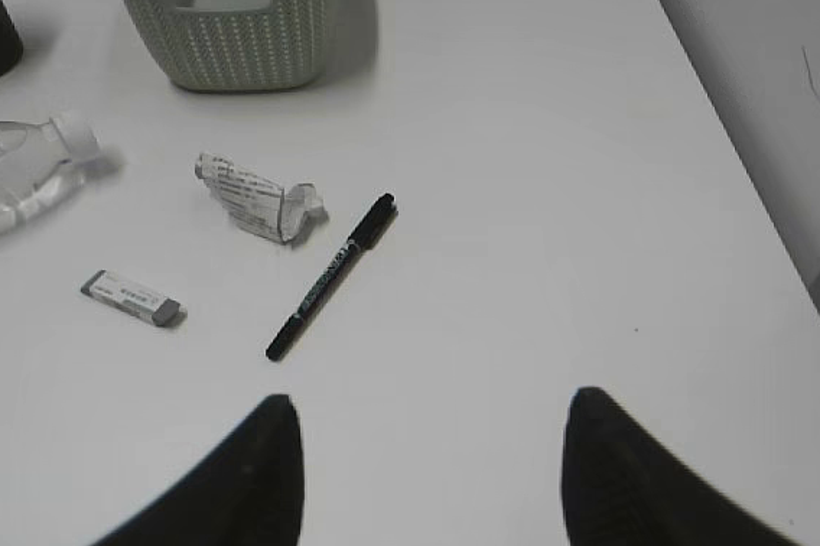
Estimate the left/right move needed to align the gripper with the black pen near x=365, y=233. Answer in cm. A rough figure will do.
left by 4 centimeters
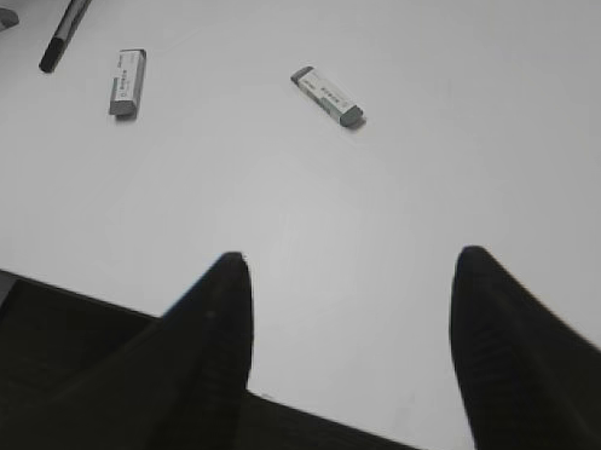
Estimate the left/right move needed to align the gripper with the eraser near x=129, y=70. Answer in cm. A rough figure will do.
left by 15 centimeters
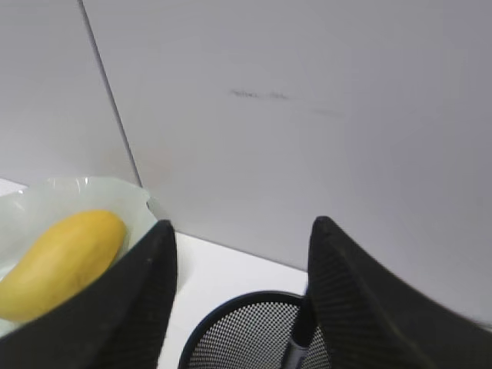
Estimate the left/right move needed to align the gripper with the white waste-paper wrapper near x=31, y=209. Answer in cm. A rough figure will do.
left by 22 centimeters
